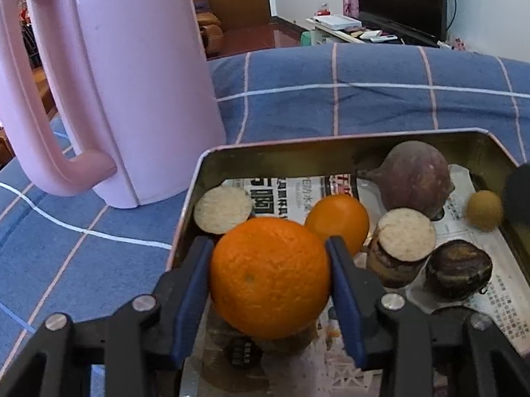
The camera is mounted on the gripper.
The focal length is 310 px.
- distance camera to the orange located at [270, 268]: 9.4 cm.
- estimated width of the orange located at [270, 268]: 4.2 cm.
